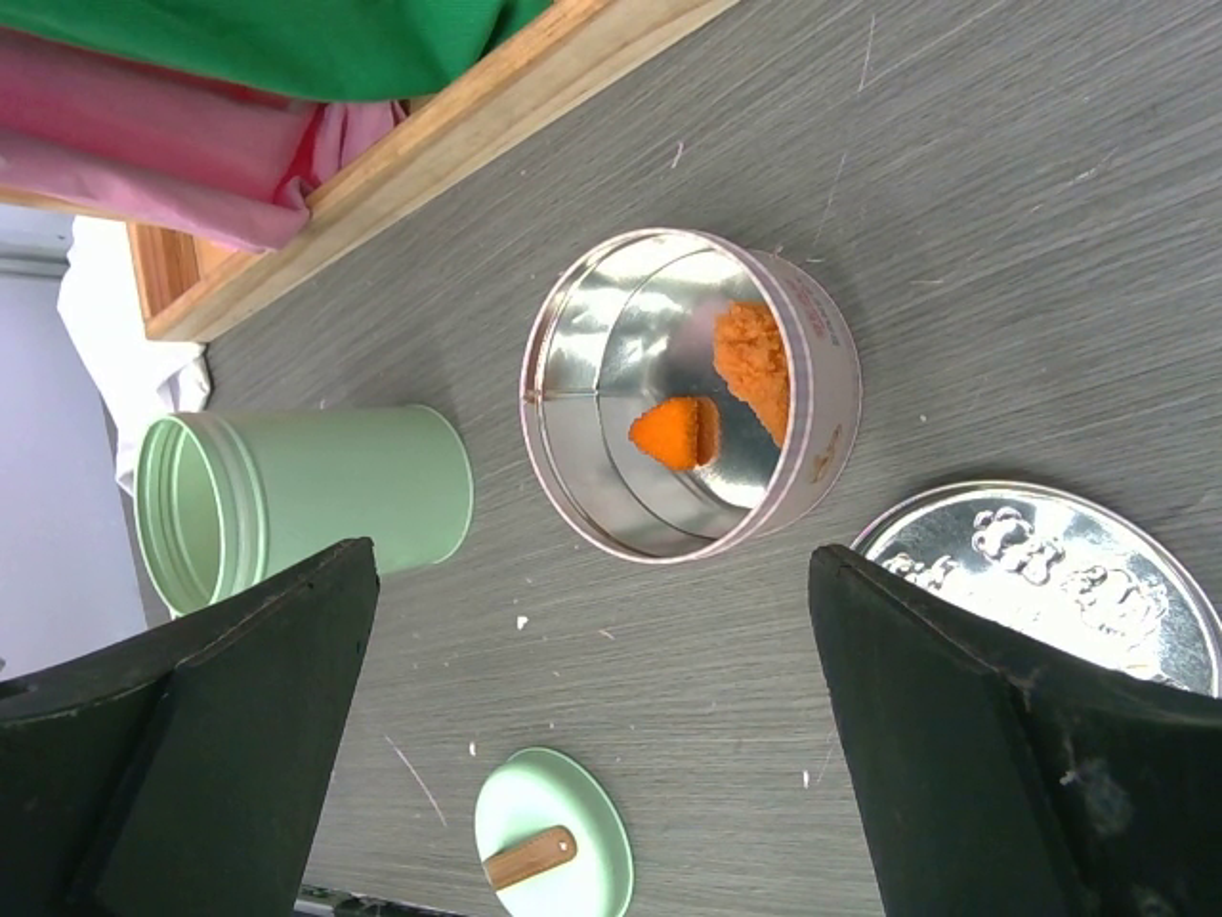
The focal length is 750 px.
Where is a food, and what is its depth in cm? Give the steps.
Position in the image: (676, 430)
Opposite edges: (629, 434), (718, 434)
Span in pixels = 718 − 629 = 89 px
Real span ≈ 4.2 cm
Distance = focal length × real span ÷ span in pixels = 750 × 4.2 ÷ 89 = 35.4 cm
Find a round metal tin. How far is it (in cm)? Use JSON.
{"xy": [1024, 554], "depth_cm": 27.7}
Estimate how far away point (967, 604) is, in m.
0.291
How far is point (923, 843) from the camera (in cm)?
9.8
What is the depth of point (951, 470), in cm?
29.3
